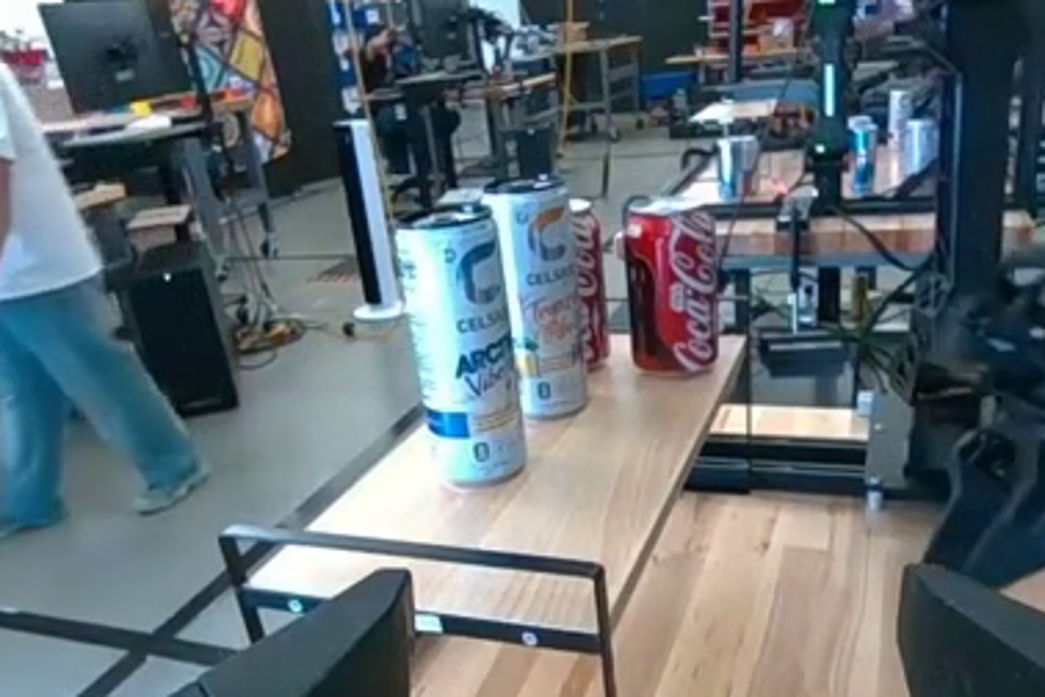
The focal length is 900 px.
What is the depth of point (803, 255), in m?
1.75
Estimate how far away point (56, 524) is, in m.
2.81
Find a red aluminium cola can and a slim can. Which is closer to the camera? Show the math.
Red aluminium cola can: at (673, 261), depth ≈ 62.3 cm
Slim can: at (446, 242), depth ≈ 47.4 cm
Compare the depths: 47.4 < 62.3
Closer: slim can
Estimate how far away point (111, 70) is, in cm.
385.1
